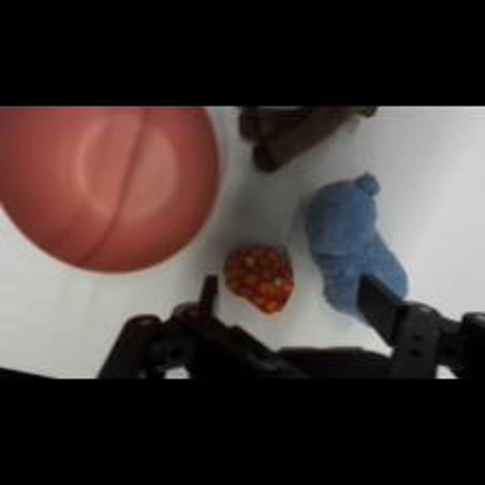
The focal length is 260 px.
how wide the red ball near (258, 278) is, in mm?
My estimate is 70 mm.
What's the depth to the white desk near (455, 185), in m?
Maybe 0.296 m.
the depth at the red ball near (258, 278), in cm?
The camera is 24.2 cm from the red ball near (258, 278).
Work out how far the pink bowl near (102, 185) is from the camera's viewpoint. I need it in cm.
Roughly 26.0 cm.
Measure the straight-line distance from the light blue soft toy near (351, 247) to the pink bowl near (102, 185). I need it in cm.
It comes to 24.4 cm.
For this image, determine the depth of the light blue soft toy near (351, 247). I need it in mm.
It's roughly 229 mm from the lens.
